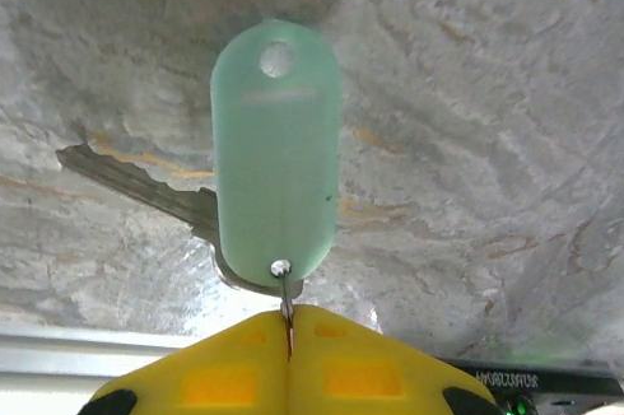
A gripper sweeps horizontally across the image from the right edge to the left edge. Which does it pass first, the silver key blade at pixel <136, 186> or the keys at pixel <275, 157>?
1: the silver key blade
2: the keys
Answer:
2
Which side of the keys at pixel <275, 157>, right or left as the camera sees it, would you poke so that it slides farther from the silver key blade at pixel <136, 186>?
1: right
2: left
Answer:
2
